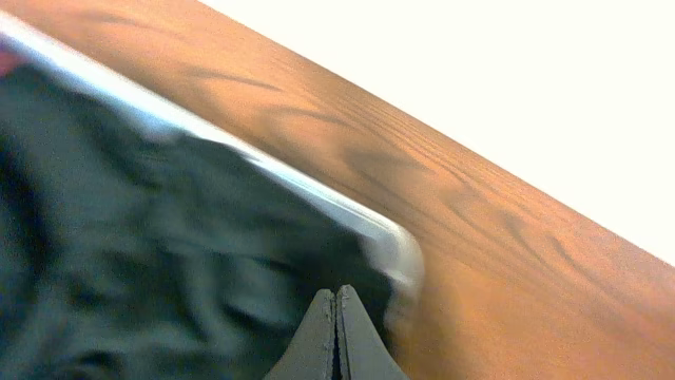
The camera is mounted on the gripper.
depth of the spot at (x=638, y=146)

~37.6 cm

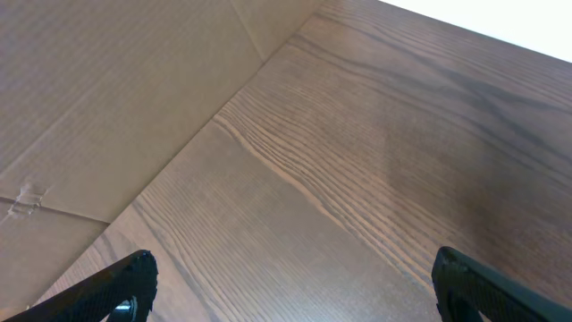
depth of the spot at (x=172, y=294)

~38.9 cm

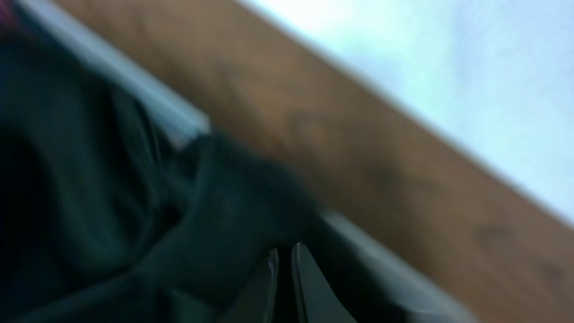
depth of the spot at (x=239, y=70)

~31.6 cm

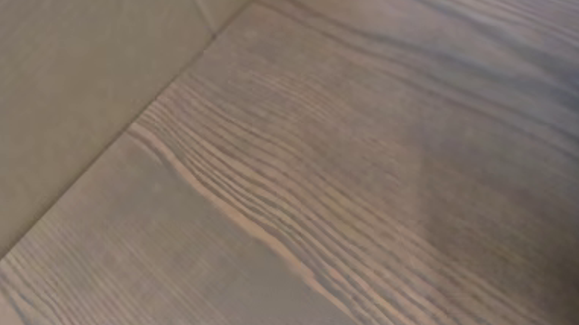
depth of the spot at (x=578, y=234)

~35.5 cm

